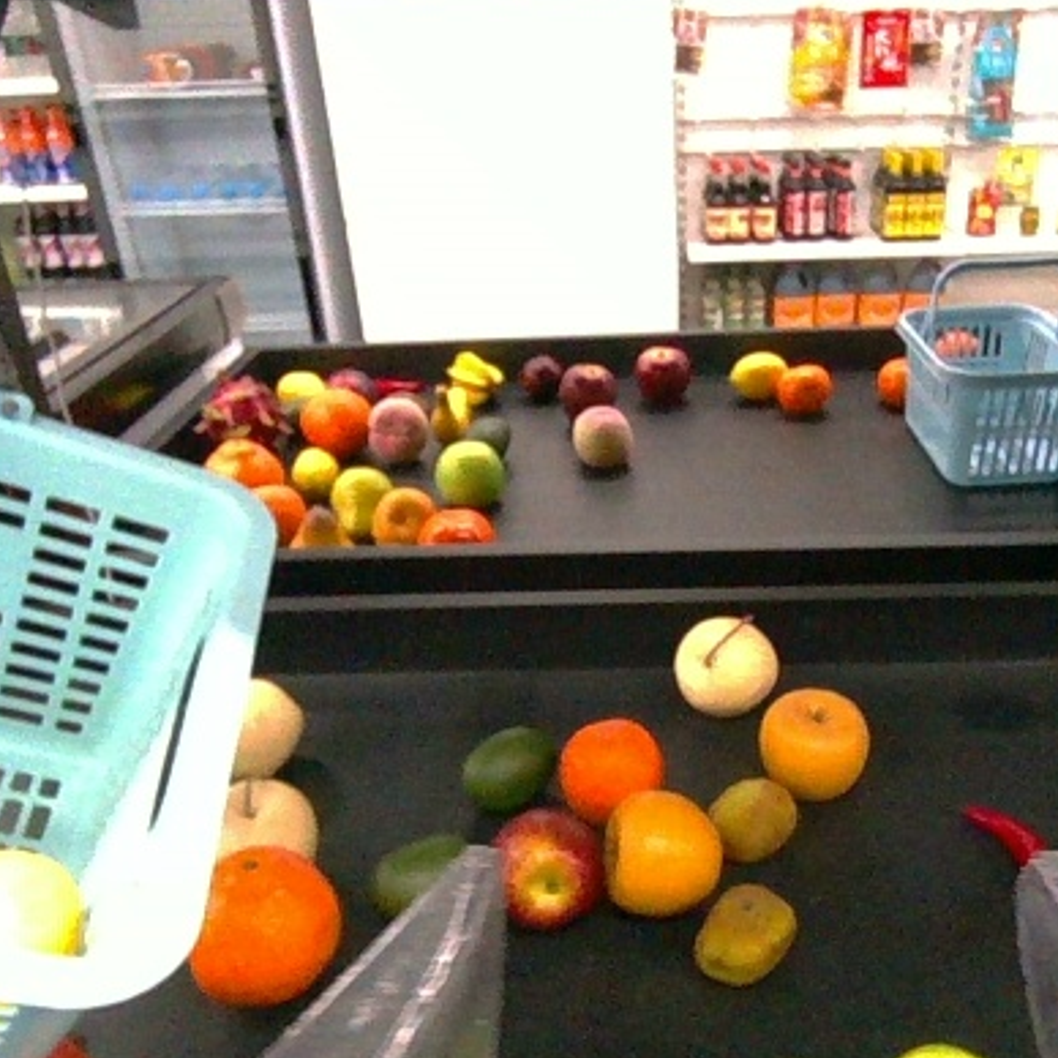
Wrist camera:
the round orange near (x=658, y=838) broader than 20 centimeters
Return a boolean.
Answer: False
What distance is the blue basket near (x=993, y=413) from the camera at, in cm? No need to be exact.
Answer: Close to 131 centimeters.
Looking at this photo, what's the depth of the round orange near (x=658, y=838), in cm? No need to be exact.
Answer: About 73 centimeters from the camera.
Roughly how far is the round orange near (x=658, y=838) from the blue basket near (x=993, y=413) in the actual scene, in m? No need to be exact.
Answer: About 0.82 meters.
